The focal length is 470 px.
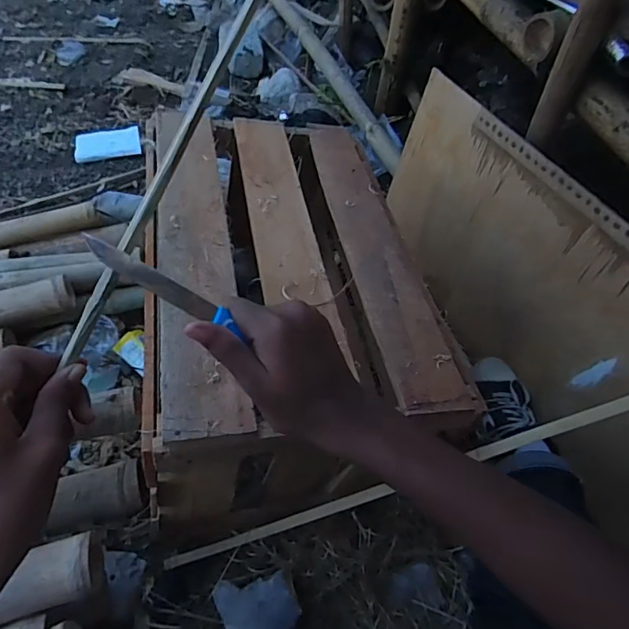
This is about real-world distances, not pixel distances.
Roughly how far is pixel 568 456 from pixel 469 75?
1192 mm

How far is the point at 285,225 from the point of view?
0.656 m

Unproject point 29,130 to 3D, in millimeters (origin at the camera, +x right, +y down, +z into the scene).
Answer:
(-835, -539, 1386)

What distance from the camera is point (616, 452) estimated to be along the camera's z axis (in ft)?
2.125

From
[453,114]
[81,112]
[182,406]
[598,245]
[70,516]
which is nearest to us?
[182,406]

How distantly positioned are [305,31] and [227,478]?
1.361m

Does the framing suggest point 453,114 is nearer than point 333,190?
No

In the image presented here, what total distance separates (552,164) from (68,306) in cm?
87.6

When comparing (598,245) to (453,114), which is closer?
(598,245)

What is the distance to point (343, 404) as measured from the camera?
32.7cm

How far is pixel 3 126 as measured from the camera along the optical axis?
1.392 metres

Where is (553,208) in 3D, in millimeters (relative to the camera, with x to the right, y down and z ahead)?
(356, -157, 704)

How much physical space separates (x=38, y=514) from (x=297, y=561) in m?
0.519

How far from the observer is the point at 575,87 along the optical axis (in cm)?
71.7

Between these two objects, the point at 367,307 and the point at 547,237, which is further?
the point at 547,237

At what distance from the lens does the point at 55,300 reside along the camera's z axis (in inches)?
34.30

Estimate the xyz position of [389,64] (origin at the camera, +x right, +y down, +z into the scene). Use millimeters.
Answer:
(205, -680, 1285)

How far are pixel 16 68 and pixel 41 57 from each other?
99 mm

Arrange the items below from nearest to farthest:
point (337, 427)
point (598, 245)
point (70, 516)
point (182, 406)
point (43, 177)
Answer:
1. point (337, 427)
2. point (182, 406)
3. point (598, 245)
4. point (70, 516)
5. point (43, 177)

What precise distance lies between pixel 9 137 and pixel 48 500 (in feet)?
4.792

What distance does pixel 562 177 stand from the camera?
27.00 inches

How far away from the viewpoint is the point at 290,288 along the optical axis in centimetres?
57.7

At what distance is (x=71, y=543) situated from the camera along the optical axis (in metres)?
0.550
